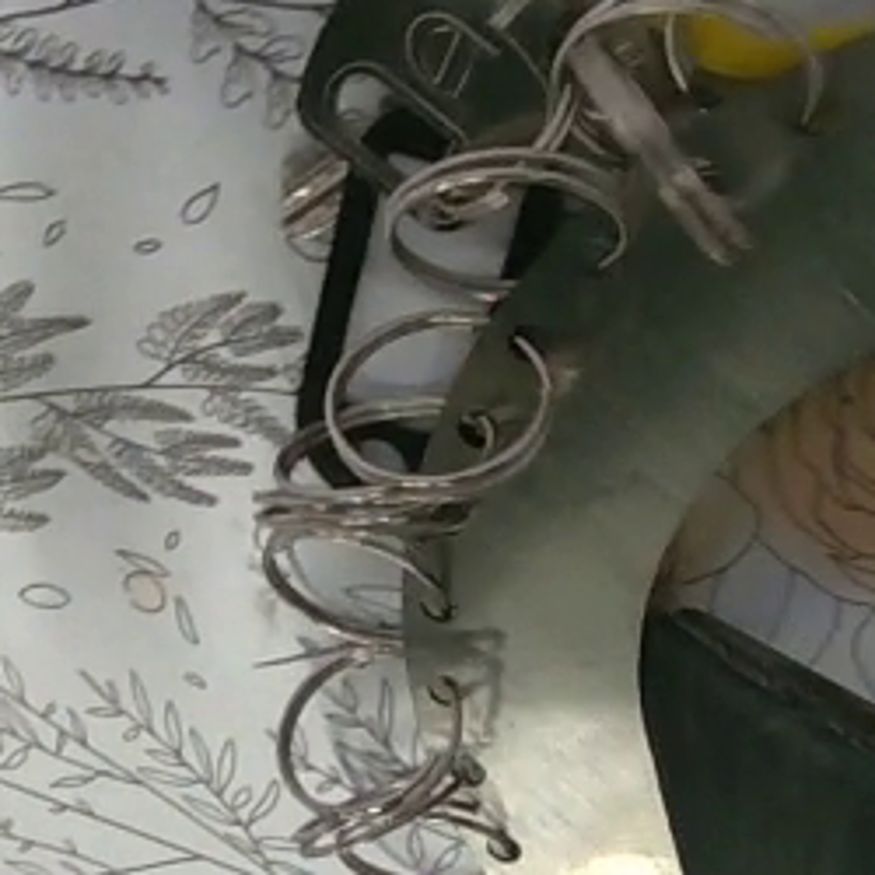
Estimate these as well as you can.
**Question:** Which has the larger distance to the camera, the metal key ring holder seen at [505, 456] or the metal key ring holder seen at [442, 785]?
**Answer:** the metal key ring holder seen at [442, 785]

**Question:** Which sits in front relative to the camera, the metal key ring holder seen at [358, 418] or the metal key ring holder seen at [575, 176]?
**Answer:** the metal key ring holder seen at [575, 176]

